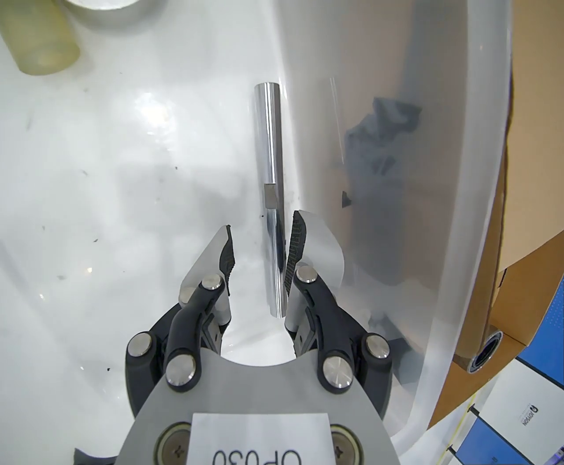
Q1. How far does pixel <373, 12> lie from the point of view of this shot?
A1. 6.6 centimeters.

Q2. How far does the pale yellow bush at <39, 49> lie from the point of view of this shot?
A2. 8.0 centimeters.

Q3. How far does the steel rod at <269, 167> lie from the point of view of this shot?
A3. 12.9 centimeters.

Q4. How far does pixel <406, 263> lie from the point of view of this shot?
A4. 8.4 centimeters.

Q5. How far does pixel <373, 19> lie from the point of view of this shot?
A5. 6.7 centimeters.

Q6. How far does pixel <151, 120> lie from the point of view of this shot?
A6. 11.2 centimeters.

